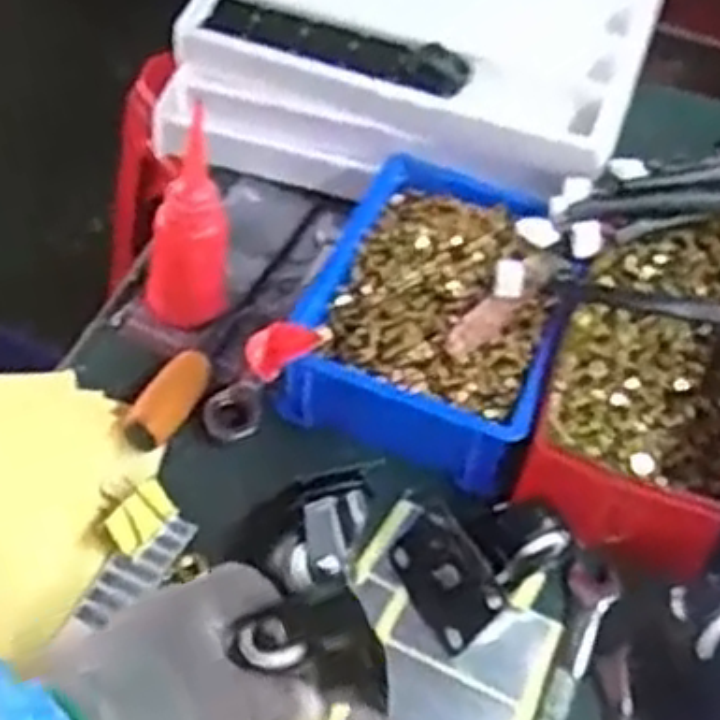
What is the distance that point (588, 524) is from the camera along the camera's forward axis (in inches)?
27.36

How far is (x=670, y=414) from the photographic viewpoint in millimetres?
749

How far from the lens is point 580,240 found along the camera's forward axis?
0.759m

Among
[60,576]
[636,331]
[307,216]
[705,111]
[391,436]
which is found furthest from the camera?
[705,111]

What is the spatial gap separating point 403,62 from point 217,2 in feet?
0.468

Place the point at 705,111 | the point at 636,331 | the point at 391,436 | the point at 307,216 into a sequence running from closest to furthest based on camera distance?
the point at 391,436 → the point at 636,331 → the point at 307,216 → the point at 705,111

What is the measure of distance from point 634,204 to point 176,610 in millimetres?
398

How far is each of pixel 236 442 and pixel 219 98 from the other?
0.260m

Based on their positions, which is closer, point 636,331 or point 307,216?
point 636,331

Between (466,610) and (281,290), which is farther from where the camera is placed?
(281,290)

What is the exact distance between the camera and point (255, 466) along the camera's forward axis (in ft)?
2.337

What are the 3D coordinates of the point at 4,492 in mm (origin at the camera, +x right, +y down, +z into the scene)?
(-200, 74, 675)

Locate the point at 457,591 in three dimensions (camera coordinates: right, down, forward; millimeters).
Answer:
(51, 122, 653)

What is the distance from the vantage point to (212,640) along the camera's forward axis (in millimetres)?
539

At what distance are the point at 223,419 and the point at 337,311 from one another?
0.311ft

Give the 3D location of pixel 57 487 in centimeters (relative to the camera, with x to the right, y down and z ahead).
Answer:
(-17.0, 7.1, 67.7)

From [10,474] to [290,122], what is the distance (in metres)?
0.317

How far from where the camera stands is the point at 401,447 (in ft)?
2.339

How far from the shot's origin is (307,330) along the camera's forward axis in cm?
70.3

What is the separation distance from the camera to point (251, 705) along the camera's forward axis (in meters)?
0.539

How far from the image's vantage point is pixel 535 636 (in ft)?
2.198

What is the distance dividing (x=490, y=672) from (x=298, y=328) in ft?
0.707
